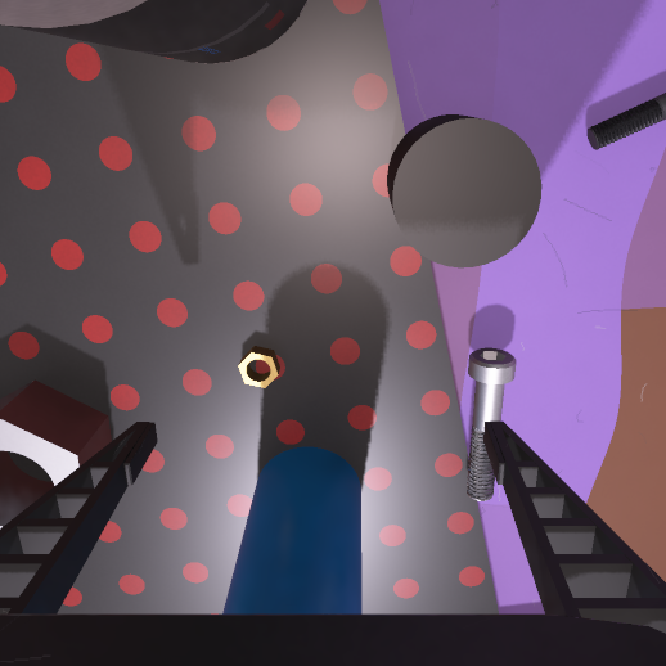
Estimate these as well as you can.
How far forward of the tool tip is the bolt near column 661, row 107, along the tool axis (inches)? Approx. 1.3 in.
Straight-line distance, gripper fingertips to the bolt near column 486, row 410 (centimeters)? My estimate: 5.2 cm.
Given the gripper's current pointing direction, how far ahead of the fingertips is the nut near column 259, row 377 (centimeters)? Roughly 3.4 cm.
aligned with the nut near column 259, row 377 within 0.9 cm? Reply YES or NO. NO.
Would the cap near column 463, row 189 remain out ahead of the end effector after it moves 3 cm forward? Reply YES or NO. NO.
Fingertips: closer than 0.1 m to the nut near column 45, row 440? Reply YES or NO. YES.
